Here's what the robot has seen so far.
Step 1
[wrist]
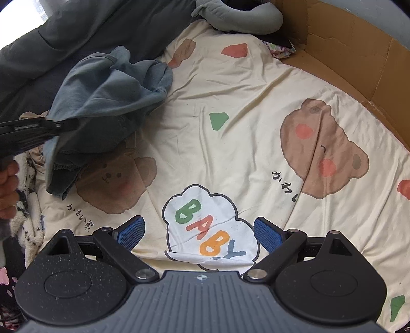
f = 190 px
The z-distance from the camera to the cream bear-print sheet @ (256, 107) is 378 millimetres.
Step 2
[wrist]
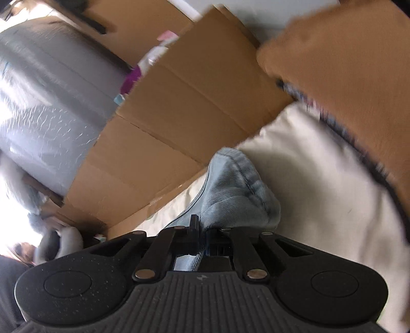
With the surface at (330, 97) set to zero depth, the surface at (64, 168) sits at 394 millimetres.
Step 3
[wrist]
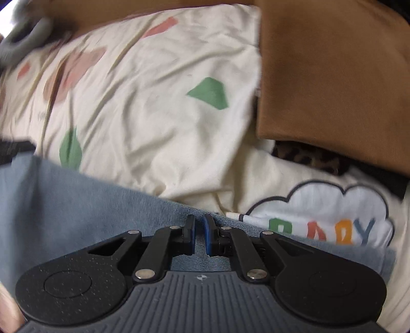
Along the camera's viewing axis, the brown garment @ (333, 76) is 119 millimetres out.
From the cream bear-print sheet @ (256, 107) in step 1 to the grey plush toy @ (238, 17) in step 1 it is 311 millimetres.
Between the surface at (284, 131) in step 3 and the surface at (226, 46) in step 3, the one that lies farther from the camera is the surface at (226, 46) in step 3.
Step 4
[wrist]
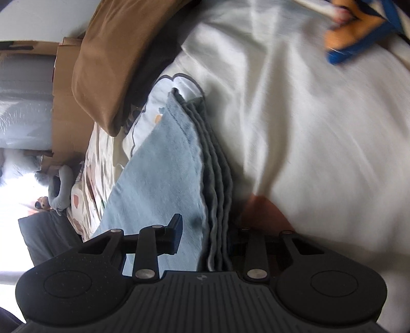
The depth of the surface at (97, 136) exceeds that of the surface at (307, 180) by 468 millimetres.
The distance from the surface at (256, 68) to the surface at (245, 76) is 10 millimetres.
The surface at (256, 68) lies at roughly 113 millimetres from the camera.
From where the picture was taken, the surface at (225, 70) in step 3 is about 220 millimetres away.
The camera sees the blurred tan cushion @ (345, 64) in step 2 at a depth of 89 millimetres.
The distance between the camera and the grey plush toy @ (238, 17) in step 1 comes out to 405 millimetres.
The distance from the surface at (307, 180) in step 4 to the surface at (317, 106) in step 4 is 39 millimetres.
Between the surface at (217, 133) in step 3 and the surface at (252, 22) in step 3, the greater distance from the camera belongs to the surface at (252, 22) in step 3.
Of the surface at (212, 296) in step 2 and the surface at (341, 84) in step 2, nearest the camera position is the surface at (212, 296) in step 2.
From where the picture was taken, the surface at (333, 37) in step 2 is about 106 millimetres away.
